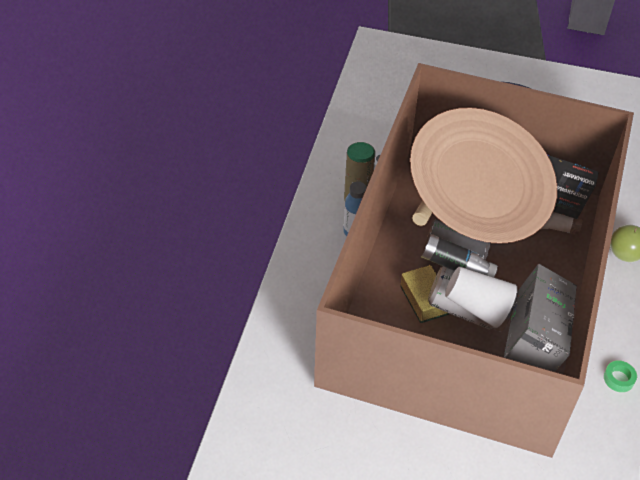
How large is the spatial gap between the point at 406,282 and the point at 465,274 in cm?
18.2

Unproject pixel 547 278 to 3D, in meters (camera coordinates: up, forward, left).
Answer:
(-0.063, 1.590, -0.371)

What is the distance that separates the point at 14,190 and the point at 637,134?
185.5 centimetres

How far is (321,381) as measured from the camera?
1.605m

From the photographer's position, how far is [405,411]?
1.590m

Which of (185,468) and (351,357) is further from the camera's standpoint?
(185,468)

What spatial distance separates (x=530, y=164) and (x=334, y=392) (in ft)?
1.752

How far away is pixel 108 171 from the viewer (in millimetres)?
3039

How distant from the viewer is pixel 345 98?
2081mm

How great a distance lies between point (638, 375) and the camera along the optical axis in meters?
1.655

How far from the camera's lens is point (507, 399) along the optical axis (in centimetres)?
147.0

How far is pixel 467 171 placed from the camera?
1.703m

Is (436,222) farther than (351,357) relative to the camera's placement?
Yes

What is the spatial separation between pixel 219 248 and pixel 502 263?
1.227 metres

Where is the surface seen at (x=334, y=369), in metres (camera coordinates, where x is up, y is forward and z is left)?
(-0.208, 1.565, -0.023)

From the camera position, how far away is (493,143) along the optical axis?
1.742 m

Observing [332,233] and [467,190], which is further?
[332,233]

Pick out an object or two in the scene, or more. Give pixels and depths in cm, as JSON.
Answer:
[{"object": "can", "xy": [359, 165], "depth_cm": 178.6}]
